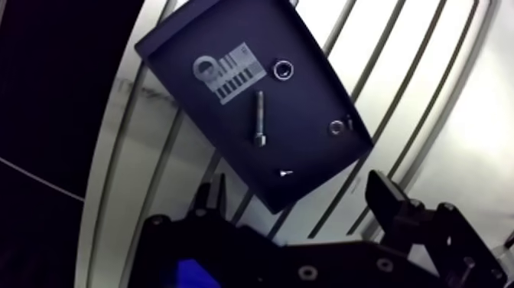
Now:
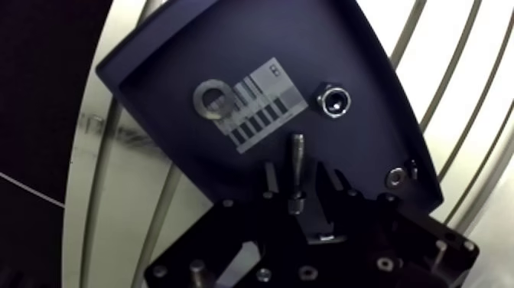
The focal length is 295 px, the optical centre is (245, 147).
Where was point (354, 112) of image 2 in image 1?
[297, 77]
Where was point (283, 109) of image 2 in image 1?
[250, 76]
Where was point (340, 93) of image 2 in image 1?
[286, 64]
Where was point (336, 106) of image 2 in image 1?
[285, 73]
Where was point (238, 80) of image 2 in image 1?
[221, 57]
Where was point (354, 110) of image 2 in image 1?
[297, 76]
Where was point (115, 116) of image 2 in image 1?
[140, 80]
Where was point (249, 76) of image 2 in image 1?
[228, 54]
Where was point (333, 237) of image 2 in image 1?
[290, 171]
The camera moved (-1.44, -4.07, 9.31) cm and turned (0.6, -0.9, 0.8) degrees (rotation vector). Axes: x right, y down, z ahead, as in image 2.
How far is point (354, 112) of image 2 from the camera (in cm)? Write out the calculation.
Same point in image 1: (297, 77)
Lens distortion: too large to triangulate
Depth by eye ~ 17.5 cm
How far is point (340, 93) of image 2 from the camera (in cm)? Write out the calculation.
Same point in image 1: (286, 64)
Lens distortion: small
Without the rotation = (286, 64) rotated by (-0.6, 0.9, -0.8) degrees = (289, 67)
Shift in x = 289 - 340 = -51 px
Pixels from centre = 289 - 245 = 44 px
Depth = (focal length * move right - pixels from centre * move ahead) / shift = (295 * (-1.44) - 44 * 9.31) / (-51) = (-424.8 - 409.64) / (-51) = -834.44 / (-51) = 16.4 cm
